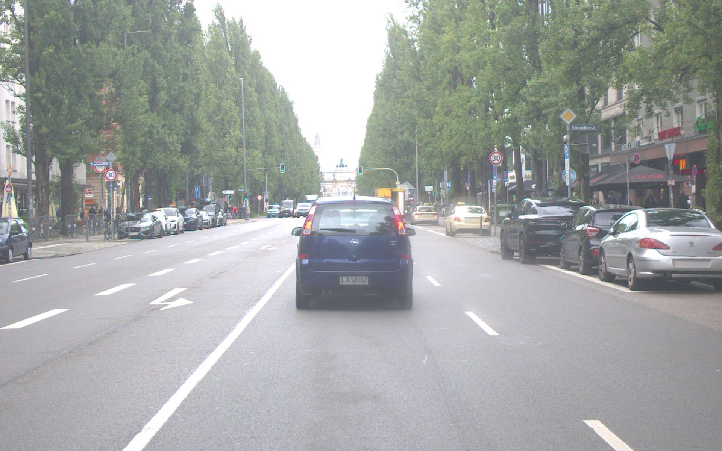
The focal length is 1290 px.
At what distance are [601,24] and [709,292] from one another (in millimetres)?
15502

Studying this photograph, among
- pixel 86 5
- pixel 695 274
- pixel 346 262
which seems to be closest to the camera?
pixel 346 262

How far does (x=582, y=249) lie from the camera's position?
2865 cm

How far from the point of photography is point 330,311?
699 inches

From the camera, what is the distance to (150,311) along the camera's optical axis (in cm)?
1819

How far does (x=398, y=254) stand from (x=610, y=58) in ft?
69.5

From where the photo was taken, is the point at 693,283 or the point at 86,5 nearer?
the point at 693,283

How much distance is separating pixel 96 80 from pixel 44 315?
51.3 m

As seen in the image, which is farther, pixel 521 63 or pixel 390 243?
pixel 521 63

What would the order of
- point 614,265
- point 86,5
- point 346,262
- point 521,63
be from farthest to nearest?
point 86,5
point 521,63
point 614,265
point 346,262

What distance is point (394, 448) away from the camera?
8.05 metres

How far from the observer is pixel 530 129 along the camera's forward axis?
62725mm

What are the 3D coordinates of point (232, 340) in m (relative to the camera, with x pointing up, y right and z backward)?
(-1.31, -1.39, -14.16)

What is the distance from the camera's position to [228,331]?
14996mm

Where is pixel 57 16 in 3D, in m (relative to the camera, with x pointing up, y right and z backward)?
(10.22, -15.13, -64.76)

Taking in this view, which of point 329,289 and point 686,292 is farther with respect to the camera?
point 686,292

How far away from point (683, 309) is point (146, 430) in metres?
11.8

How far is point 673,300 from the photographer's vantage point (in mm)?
20201

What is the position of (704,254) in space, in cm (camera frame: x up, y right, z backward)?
(-55, 574, -2139)

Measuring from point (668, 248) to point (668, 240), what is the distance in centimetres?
15

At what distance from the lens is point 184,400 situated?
9897 mm

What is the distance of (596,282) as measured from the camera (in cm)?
2460

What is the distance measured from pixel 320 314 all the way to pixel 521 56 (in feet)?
153
